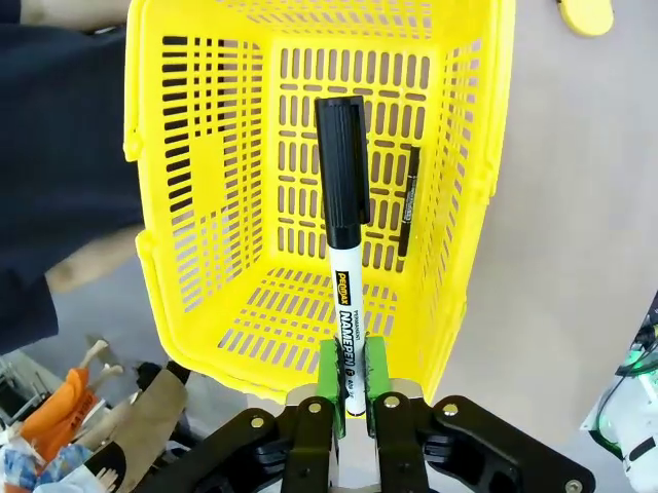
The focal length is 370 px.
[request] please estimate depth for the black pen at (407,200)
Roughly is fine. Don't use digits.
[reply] thirty-nine centimetres
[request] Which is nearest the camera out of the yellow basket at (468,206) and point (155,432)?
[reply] the yellow basket at (468,206)
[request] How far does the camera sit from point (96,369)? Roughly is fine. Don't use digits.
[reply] two hundred thirty-seven centimetres
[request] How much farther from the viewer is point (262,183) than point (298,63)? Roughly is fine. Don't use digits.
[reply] six centimetres
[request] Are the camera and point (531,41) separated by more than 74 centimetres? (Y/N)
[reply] N
